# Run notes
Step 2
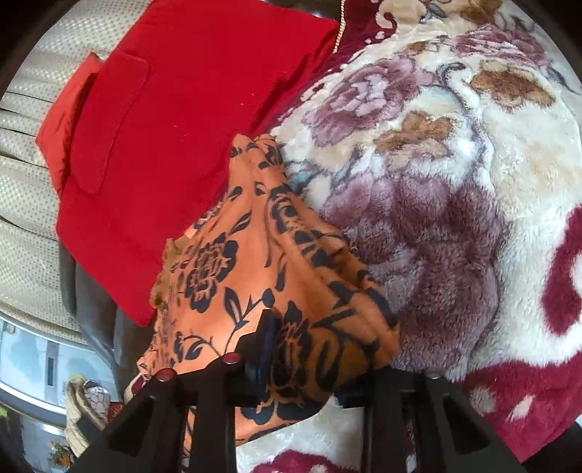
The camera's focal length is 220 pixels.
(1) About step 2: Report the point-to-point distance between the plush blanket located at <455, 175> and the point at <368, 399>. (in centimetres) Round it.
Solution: 12
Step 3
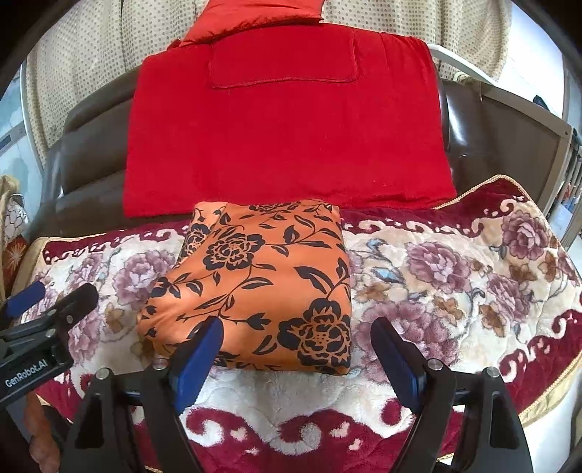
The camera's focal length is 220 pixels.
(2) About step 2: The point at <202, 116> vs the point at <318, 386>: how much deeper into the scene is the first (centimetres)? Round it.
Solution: 23
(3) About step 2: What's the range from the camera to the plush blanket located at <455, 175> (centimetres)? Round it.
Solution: 10
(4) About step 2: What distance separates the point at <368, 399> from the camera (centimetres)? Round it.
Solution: 7
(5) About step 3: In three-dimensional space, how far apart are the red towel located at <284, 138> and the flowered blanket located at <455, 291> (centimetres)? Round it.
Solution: 43
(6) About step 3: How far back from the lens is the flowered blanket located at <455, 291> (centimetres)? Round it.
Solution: 30
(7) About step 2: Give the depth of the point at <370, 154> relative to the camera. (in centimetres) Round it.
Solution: 15
